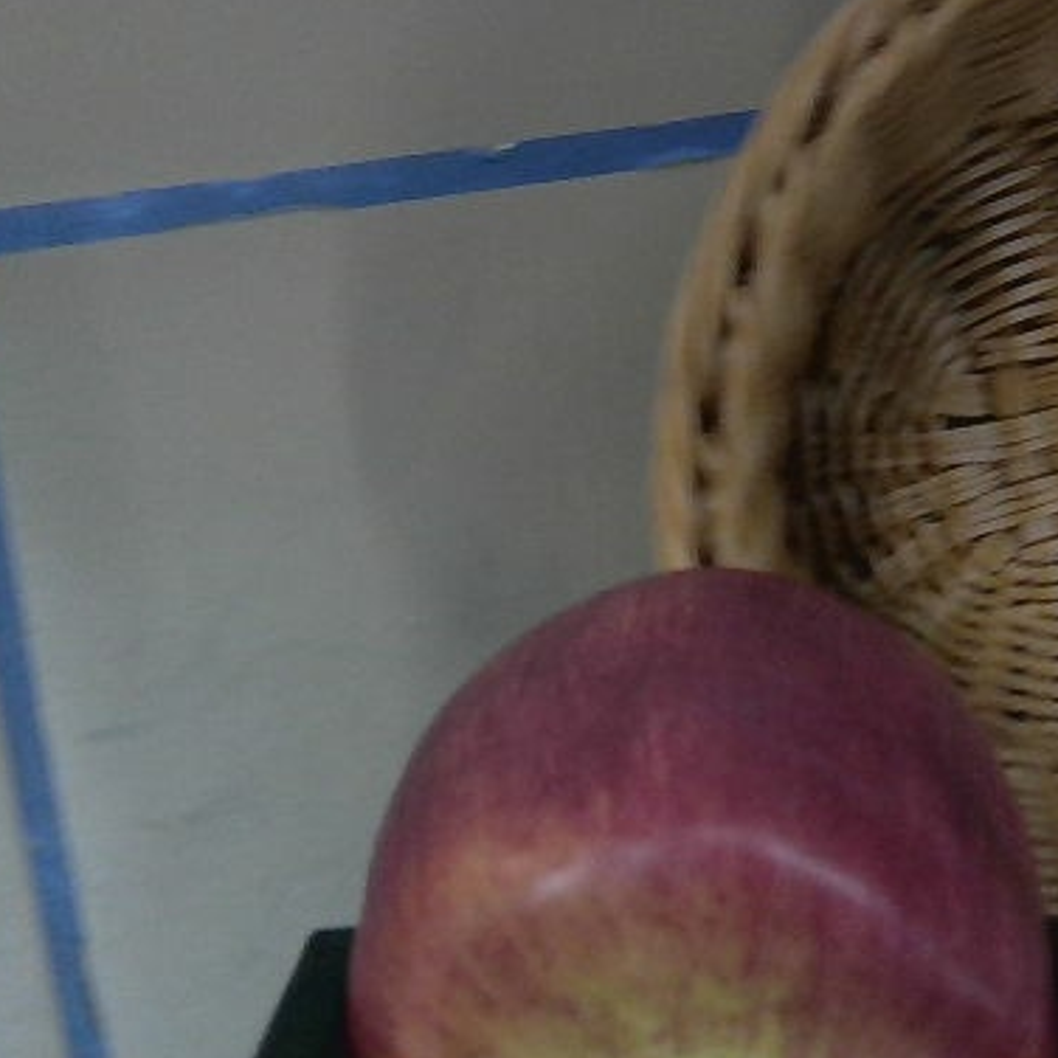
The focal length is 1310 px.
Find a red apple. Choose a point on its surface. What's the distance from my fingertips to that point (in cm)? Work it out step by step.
Where the fingertips would meet: at (692, 974), depth ≈ 16.0 cm
Red apple: at (699, 918), depth ≈ 11.3 cm
Forward = object depth − fingertip depth = 11.3 − 16.0 = -4.7 cm
Right of the fingertips ≈ -0.3 cm
Down from the fingertips ≈ -2.2 cm
Total distance = √(forward² + right² + down²) = √((-4.7)² + (-0.3)² + (-2.2)²) = 5.2 cm
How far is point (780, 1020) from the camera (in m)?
0.115
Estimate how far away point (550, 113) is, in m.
0.296
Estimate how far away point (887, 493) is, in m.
0.300
